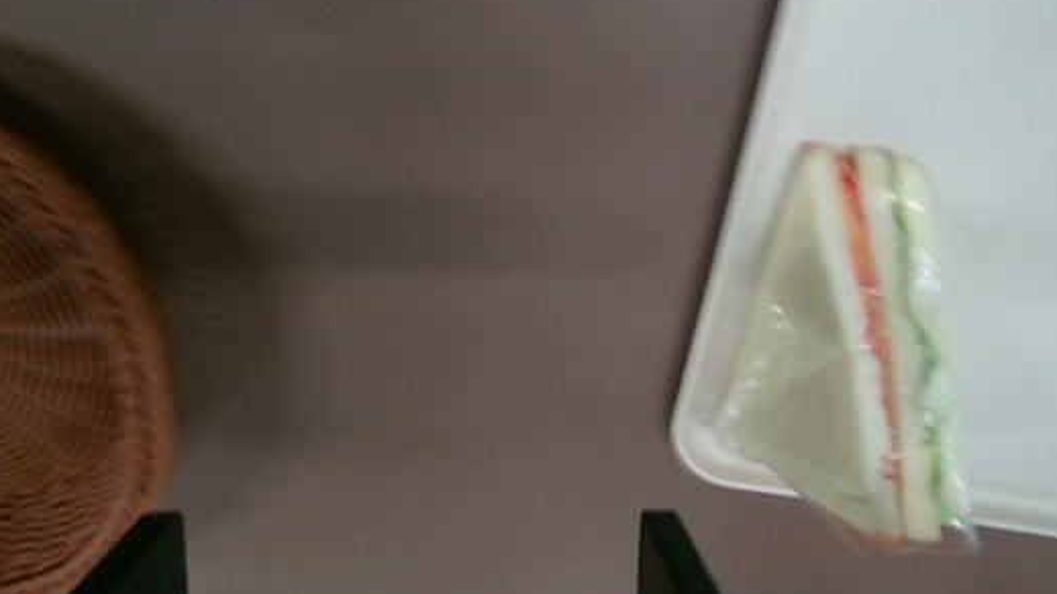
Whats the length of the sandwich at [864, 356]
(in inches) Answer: 5.9 inches or so.
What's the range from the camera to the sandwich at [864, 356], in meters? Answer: 0.288 meters or so.
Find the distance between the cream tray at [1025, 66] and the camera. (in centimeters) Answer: Estimated at 30.8 centimeters.
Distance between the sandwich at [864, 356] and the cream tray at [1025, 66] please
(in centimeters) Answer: Best guess: 13.4 centimeters.
